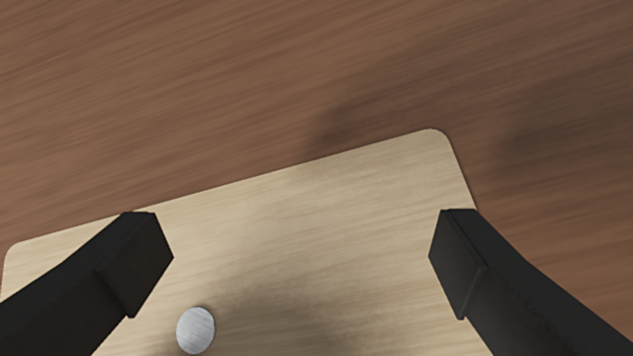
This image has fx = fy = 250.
Question: teleop check: sideways distance from claw to point (49, 141) in centimetres?
Answer: 19 centimetres left.

Question: In the image seen by the wrist camera, must the arm shift upward or downward to aim at the coin?
Answer: Down.

Question: How far ahead, along the approach direction, is point (387, 128) from the gripper fingers in centimetres?
Answer: Roughly 7 centimetres.

